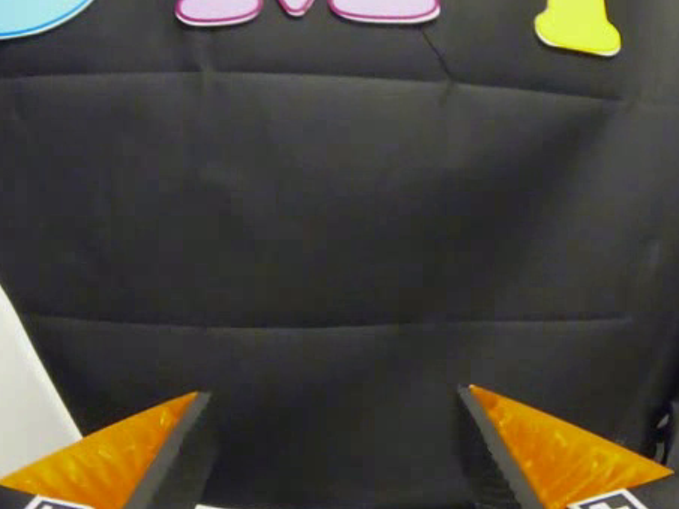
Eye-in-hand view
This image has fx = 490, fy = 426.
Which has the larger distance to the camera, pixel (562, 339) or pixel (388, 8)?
That's pixel (562, 339).
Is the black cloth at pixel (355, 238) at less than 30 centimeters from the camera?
No.
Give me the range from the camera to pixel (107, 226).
60.3 centimeters, roughly.
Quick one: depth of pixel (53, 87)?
About 55.3 centimeters from the camera.
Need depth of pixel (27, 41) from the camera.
Pixel (27, 41) sits about 52.9 centimeters away.
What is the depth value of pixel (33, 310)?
I'd say 60.9 centimeters.
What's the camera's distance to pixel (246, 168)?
I'd estimate 60.9 centimeters.
